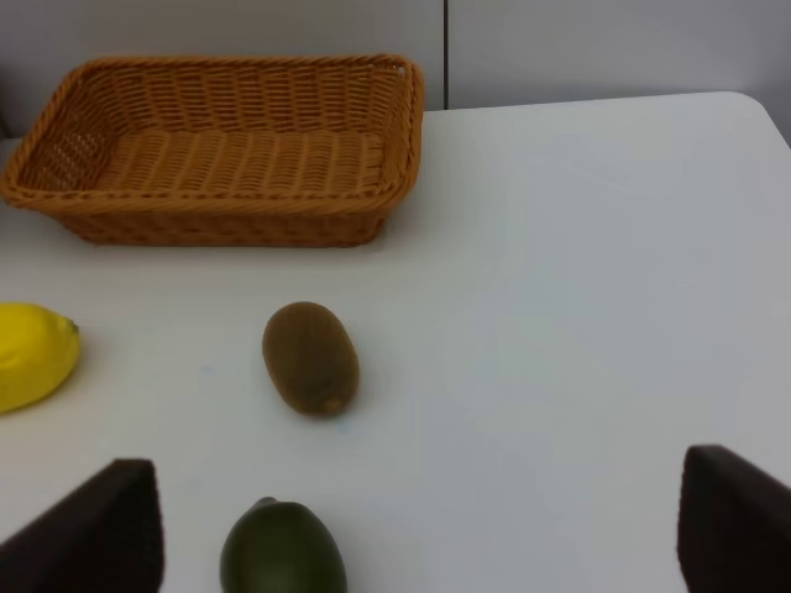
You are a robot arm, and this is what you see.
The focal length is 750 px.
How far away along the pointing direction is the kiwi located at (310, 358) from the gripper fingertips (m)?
0.278 m
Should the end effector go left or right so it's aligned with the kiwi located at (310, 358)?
Left
